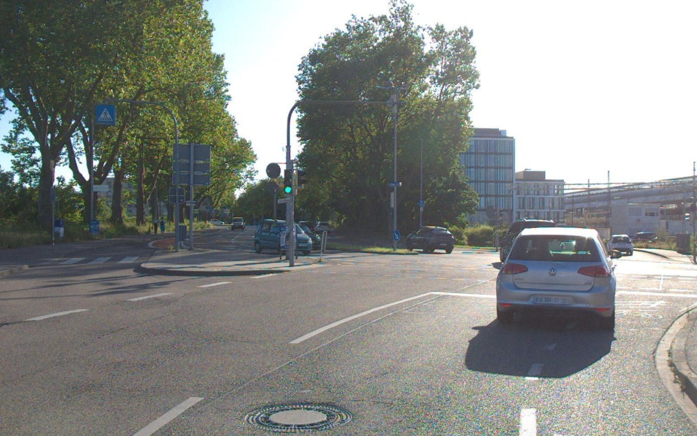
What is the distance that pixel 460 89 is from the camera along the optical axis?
217ft

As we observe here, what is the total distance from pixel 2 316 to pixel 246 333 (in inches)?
179

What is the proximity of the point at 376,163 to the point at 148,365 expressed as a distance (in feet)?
211

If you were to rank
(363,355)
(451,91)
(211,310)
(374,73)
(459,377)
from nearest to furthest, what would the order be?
(459,377)
(363,355)
(211,310)
(374,73)
(451,91)

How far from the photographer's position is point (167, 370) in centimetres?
729

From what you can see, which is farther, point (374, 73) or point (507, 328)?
point (374, 73)

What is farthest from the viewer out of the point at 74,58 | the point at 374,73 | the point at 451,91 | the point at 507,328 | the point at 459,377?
the point at 451,91

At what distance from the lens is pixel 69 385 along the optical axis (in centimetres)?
673

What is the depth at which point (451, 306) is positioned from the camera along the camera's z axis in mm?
12951

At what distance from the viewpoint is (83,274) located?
20.4 meters

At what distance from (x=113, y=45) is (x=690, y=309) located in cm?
3249

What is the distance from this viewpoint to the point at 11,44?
35.0 metres

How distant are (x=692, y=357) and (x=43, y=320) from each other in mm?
8984

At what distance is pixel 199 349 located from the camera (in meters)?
8.65

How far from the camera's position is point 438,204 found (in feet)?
227

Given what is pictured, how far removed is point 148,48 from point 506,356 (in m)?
37.1

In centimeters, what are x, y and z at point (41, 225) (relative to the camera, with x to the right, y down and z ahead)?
(-1827, 41, 4357)

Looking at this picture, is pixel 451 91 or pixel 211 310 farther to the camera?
pixel 451 91

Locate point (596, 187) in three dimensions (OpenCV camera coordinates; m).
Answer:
(21.22, -2.48, 62.41)

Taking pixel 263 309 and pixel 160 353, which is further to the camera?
pixel 263 309

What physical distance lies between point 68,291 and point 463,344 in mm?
9847

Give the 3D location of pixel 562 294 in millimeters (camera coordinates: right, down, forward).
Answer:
(2980, 1013, 10184)

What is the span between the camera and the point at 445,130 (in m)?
71.1
